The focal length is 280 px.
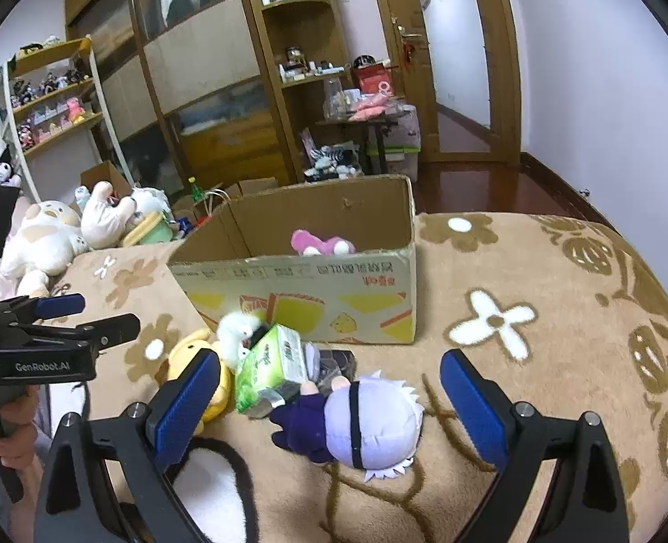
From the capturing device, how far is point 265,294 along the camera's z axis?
24.4cm

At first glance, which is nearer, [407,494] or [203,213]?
[407,494]

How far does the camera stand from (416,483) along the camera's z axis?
0.15 metres

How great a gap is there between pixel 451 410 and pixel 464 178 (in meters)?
1.70

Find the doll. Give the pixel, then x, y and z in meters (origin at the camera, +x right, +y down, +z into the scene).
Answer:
(363, 429), at (0.019, 0.099, 0.153)

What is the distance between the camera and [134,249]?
0.59 meters

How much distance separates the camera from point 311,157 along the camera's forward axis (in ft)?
4.57

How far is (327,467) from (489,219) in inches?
15.28

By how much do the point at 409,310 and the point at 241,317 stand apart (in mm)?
162

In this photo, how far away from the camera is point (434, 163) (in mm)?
1784

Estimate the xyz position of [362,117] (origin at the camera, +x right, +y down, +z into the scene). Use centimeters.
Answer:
(11.2, -61.0, 97.5)

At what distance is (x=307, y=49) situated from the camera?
1.11m

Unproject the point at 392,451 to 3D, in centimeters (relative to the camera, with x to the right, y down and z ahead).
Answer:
(3.8, 11.7, 15.0)

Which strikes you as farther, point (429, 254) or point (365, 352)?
point (429, 254)

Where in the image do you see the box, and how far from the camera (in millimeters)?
(314, 290), 229 millimeters

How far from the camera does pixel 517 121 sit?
1.43 m

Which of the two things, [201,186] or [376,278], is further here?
[201,186]

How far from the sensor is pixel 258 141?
1.32 meters

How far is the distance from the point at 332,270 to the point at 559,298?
255 millimetres
